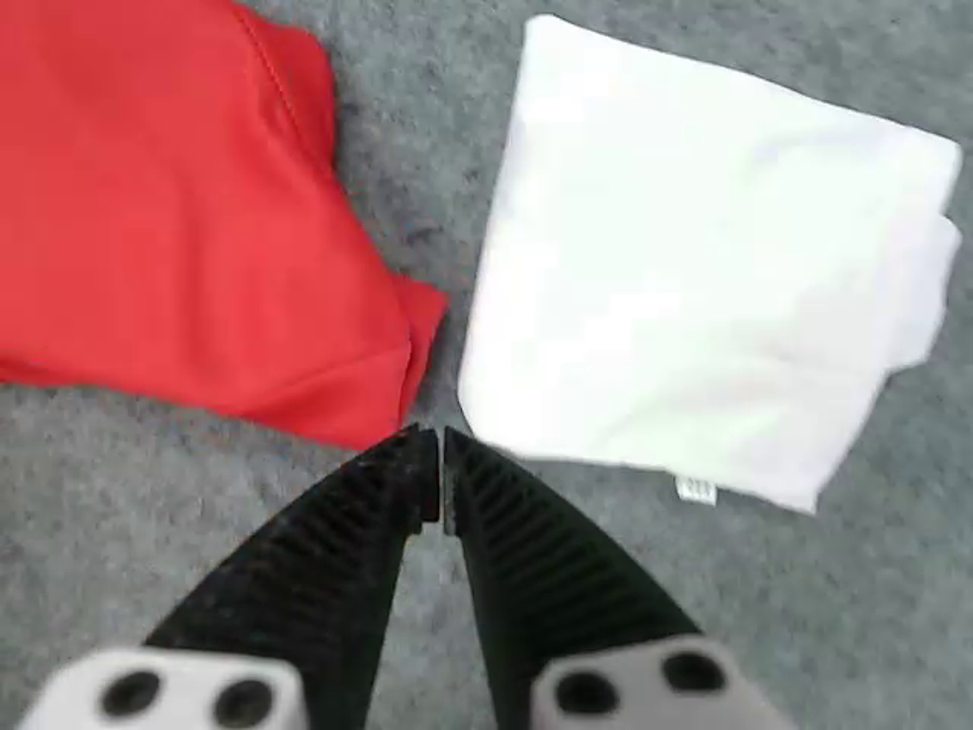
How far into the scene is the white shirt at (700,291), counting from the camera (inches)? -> 9.4 in
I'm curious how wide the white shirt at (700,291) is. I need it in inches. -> 6.8 in
